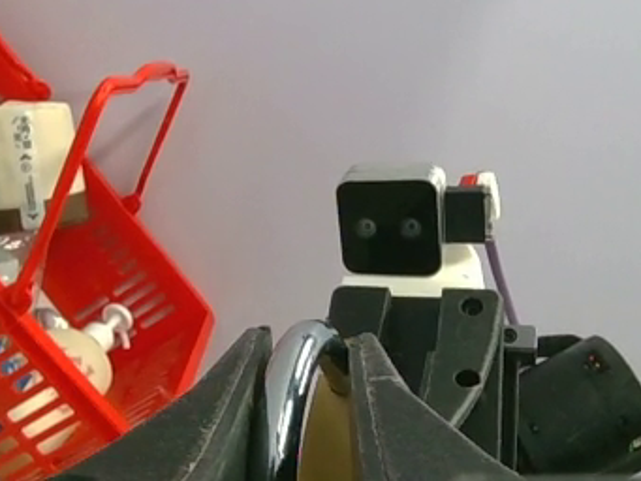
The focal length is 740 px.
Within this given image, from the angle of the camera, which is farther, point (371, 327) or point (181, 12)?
point (181, 12)

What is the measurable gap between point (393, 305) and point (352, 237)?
0.038 m

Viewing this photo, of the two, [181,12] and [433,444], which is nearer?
[433,444]

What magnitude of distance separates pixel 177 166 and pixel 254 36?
15.6 centimetres

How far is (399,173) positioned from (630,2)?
535mm

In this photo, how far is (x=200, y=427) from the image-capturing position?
0.095 meters

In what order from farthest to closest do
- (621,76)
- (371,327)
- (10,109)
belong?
(621,76)
(10,109)
(371,327)

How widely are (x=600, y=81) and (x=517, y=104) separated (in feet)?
0.272

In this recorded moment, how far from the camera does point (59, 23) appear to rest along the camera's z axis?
30.09 inches

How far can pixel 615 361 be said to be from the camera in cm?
31.6

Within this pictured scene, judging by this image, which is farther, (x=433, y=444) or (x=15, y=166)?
(x=15, y=166)

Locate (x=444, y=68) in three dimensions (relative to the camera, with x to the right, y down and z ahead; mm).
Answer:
(124, -171, 735)

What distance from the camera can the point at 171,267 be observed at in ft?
2.562

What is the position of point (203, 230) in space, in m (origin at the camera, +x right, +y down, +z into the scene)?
(-0.123, -0.011, 0.787)

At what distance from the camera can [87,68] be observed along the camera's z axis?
76.9 cm

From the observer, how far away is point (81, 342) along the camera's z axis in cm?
63.1

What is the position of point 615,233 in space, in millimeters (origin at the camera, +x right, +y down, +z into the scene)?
(302, -7, 744)

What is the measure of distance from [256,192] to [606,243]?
36.4 cm

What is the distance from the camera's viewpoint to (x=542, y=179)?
743 millimetres

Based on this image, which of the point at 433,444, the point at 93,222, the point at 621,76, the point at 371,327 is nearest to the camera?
the point at 433,444

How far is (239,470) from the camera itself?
0.109 m

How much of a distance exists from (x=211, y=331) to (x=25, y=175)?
24.1 cm

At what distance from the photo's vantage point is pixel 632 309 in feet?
2.476
